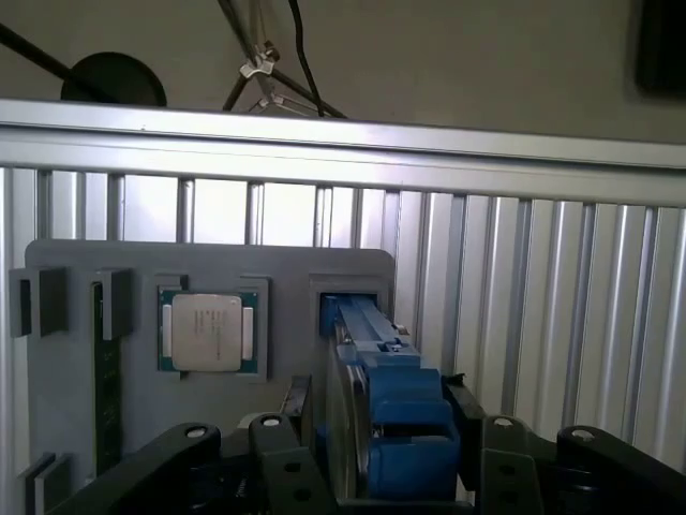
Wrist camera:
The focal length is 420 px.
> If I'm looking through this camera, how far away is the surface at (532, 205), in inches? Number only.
9.9
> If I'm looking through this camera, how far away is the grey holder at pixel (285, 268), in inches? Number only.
9.4
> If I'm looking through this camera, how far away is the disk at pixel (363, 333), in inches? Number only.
6.0
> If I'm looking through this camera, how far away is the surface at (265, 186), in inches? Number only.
9.6
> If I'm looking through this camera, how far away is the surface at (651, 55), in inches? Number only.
41.5
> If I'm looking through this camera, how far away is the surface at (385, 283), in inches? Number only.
9.5
